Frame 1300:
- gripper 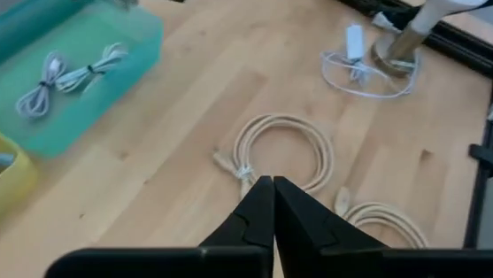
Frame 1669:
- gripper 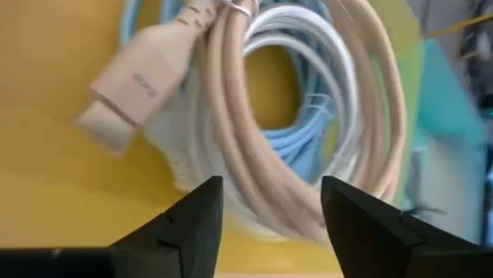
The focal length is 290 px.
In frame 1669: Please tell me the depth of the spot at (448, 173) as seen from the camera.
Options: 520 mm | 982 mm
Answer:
520 mm
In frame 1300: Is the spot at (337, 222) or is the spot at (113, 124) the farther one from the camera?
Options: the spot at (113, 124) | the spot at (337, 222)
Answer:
the spot at (113, 124)
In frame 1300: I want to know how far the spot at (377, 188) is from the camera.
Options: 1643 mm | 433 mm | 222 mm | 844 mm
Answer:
433 mm
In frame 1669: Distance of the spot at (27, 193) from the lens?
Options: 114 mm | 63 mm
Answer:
114 mm
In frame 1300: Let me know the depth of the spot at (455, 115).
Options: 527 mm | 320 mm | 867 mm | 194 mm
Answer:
527 mm
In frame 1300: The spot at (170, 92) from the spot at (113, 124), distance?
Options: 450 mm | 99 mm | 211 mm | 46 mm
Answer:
99 mm
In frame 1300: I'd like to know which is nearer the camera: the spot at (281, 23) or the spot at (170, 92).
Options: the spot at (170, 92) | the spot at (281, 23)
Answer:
the spot at (170, 92)
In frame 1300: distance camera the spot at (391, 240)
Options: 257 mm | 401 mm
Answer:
401 mm
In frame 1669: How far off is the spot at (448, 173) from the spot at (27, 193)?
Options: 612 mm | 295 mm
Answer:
612 mm
